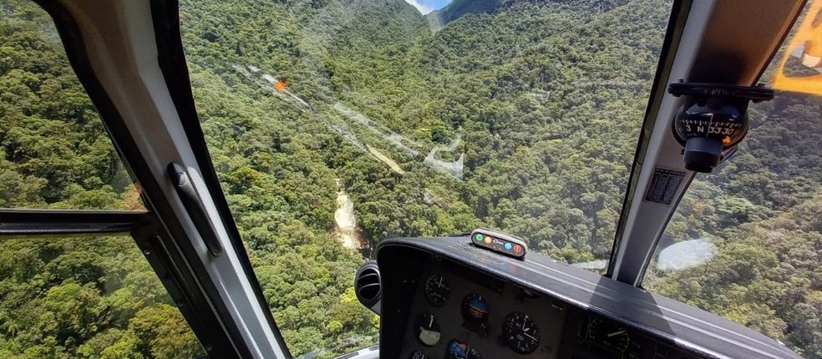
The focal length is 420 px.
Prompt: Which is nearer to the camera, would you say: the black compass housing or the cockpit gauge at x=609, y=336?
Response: black compass housing

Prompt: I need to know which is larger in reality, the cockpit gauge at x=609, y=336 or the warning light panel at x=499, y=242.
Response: warning light panel

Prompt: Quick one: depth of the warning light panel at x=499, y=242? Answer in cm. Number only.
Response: 74.9

